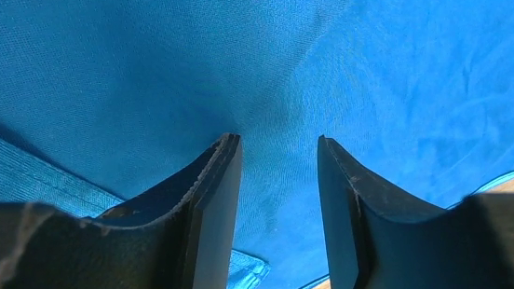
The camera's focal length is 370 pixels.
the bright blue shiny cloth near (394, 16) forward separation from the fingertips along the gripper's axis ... 5.4 cm
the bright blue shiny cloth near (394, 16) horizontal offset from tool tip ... right: 5.4 cm
